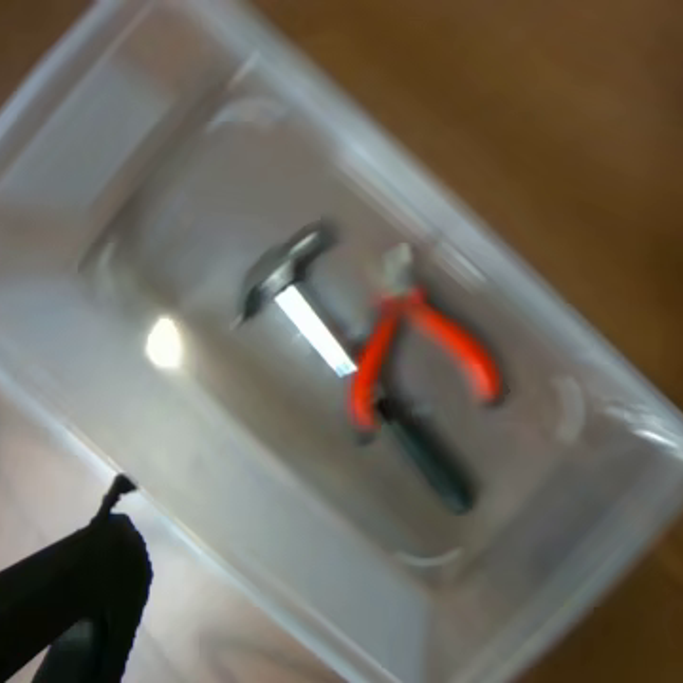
[request] Was the camera aimed too far left to have the container near x=173, y=145 centred? Return JSON.
[reply] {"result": "no"}
[request] Which direction, right or left, would you tug the container near x=173, y=145 to get it farther from the middle of the image? Return JSON.
[reply] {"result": "left"}
